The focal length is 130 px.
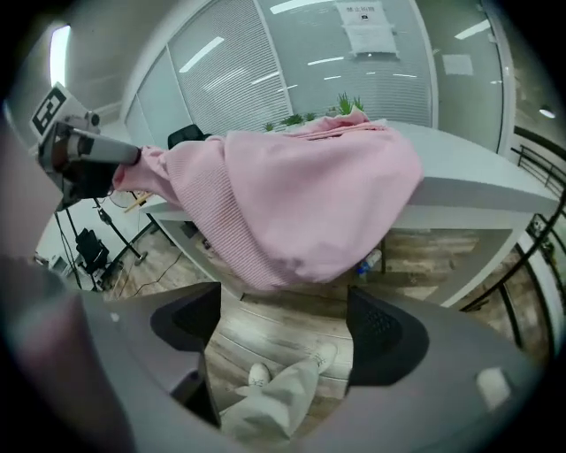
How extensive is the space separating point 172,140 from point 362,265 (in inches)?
72.57

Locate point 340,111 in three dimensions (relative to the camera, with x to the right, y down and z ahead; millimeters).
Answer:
(215, -420, 399)

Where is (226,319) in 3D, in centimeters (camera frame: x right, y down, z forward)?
(-36.0, 62.7, 70.4)

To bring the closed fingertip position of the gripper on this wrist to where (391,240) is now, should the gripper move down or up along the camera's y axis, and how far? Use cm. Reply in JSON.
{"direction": "down", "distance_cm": 8.2}

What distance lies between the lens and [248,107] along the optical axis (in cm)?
92.6

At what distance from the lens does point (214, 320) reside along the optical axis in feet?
0.209

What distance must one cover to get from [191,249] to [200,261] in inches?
2.89

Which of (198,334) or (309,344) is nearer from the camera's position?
(198,334)

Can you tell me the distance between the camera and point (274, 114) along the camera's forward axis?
3.028 ft

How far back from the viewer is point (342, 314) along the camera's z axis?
0.591m

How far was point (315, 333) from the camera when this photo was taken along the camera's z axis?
22.11 inches

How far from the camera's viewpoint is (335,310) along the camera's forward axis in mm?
620

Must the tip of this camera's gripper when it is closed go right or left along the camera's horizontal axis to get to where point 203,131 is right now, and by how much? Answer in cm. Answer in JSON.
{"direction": "left", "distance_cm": 87.0}

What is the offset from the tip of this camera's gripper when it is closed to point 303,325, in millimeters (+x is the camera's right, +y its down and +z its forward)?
(116, 500, 499)

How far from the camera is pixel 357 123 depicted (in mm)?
218

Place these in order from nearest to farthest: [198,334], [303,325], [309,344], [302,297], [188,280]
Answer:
[198,334], [309,344], [303,325], [302,297], [188,280]

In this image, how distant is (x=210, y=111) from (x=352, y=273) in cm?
184.7

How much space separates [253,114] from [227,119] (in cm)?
28.8

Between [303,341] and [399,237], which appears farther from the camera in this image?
[399,237]

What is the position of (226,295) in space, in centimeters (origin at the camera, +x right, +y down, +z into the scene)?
(-39.7, 52.3, 83.0)

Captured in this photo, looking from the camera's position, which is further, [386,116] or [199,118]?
[199,118]

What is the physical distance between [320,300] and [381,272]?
1.351 feet

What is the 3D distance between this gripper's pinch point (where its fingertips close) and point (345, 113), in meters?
0.587

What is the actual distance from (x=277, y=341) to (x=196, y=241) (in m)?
1.367

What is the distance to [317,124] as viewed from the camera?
252 millimetres

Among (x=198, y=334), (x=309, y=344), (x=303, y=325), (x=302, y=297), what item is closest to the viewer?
(x=198, y=334)

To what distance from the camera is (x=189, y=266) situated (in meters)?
1.147
